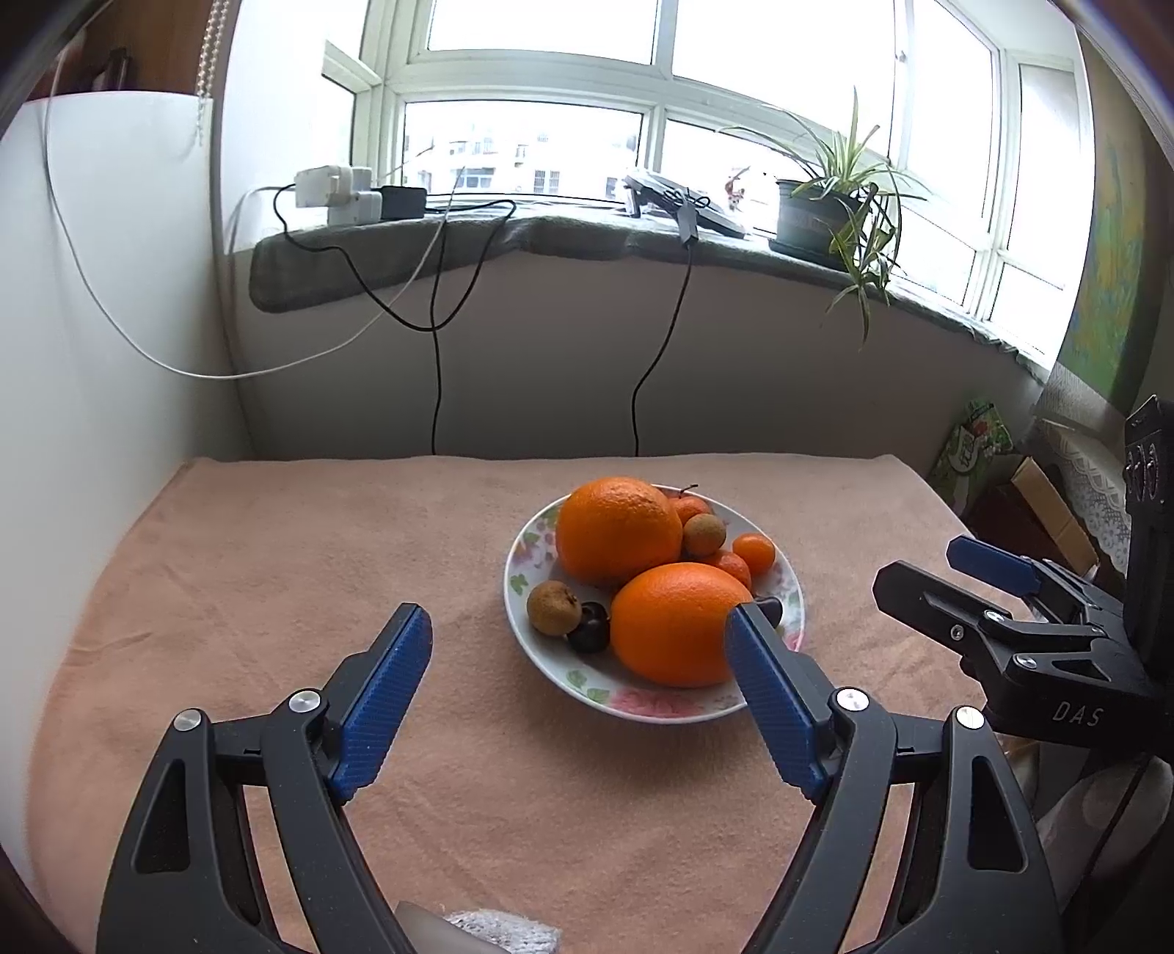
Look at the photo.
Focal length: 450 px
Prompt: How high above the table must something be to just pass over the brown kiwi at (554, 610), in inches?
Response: approx. 1.8 in

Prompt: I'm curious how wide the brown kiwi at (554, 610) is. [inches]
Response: approx. 1.1 in

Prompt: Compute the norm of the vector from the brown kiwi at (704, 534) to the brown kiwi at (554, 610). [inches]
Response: approx. 3.9 in

